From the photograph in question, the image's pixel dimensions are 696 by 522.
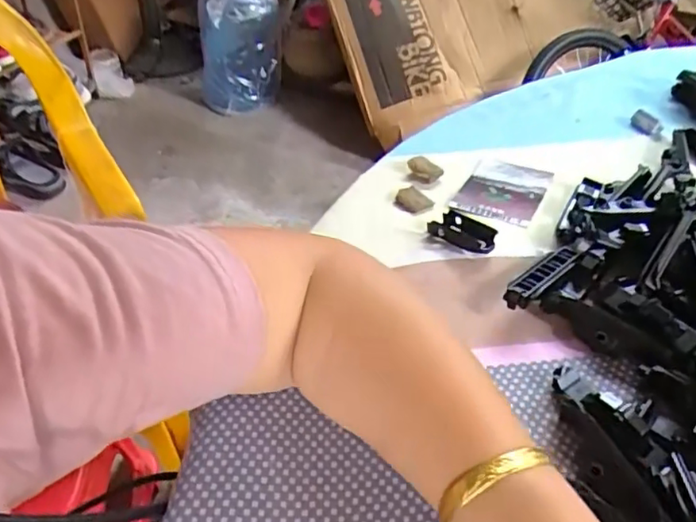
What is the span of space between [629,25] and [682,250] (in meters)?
1.867

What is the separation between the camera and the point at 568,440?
0.312 meters

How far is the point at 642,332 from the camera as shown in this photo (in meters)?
0.347

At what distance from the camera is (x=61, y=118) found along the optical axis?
929mm

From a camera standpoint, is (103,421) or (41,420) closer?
(41,420)

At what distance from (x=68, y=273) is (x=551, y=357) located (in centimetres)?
26.5

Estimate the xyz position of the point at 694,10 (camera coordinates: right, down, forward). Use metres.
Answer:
(1.301, -0.942, 2.223)

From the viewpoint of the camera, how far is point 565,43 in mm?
1915

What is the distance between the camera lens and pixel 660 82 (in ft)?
2.079

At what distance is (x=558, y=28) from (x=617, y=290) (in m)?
2.158

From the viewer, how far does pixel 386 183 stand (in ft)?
1.592

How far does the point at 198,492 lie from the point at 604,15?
2.275 meters

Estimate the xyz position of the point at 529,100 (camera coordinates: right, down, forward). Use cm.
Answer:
(18.2, -16.1, 59.2)

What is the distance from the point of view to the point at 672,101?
1.983 ft

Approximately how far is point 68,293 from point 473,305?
0.791ft

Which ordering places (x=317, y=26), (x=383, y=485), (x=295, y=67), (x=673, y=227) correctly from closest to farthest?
1. (x=383, y=485)
2. (x=673, y=227)
3. (x=317, y=26)
4. (x=295, y=67)

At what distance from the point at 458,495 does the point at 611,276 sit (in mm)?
233

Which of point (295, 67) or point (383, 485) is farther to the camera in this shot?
point (295, 67)

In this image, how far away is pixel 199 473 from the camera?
28.8cm

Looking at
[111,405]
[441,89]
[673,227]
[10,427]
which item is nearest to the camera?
[10,427]

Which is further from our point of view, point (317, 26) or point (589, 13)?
point (317, 26)

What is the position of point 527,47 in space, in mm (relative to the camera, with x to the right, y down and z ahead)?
(712, -849, 2345)

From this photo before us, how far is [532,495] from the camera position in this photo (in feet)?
0.724
